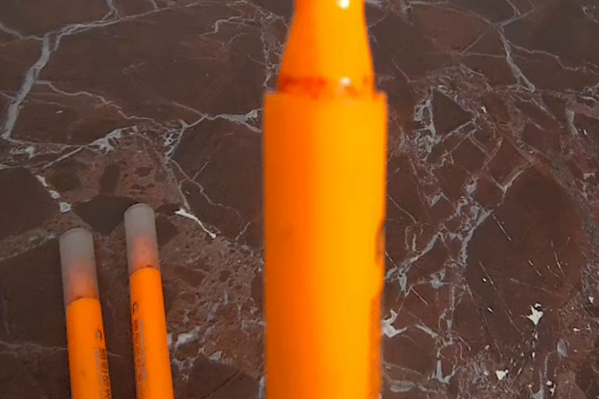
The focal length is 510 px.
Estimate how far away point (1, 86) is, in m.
0.309
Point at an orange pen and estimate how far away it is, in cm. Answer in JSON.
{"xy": [326, 200], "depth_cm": 5.6}
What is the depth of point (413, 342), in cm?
29.4
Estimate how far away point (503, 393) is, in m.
0.293
